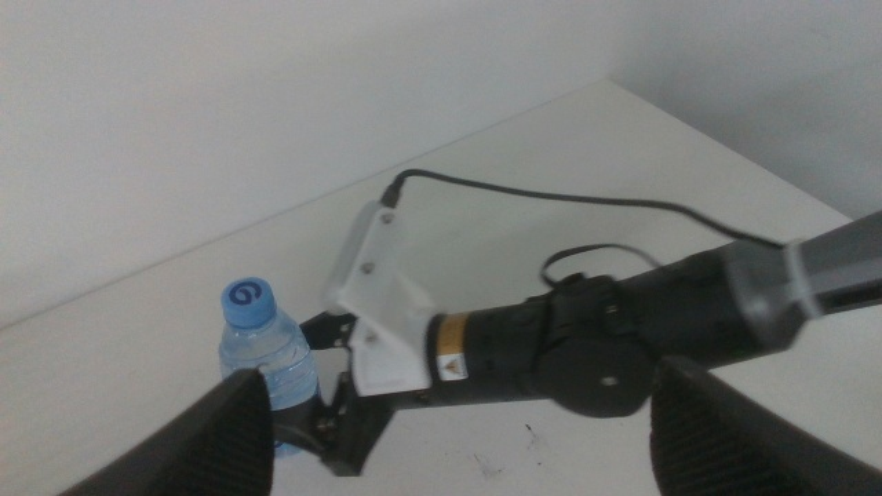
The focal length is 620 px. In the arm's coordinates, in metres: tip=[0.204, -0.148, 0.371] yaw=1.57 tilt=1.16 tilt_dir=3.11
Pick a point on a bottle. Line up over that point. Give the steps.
Bottle: pixel (269, 343)
Where the gripper would land: below the picture
Gap right in the picture ~ -0.100 m
Gap up in the picture ~ 0.179 m
Picture right, in the arm's axes = (cos(yaw), sin(yaw)) = (cos(1.57), sin(1.57)) = (0.001, 1.000)
Picture up, in the arm's axes = (-sin(yaw), cos(yaw)) = (-1.000, 0.001)
Move = gap right * picture right + gap up * picture up = -0.100 * (0.001, 1.000) + 0.179 * (-1.000, 0.001) = (-0.179, -0.100) m
Target = tip + move = (0.204, -0.148) + (-0.179, -0.100) = (0.025, -0.248) m
Length of the move = sqrt((-0.179)**2 + (-0.100)**2) = 0.205 m
Lined up before moving (within 0.02 m)? 0.205 >= 0.02, so no
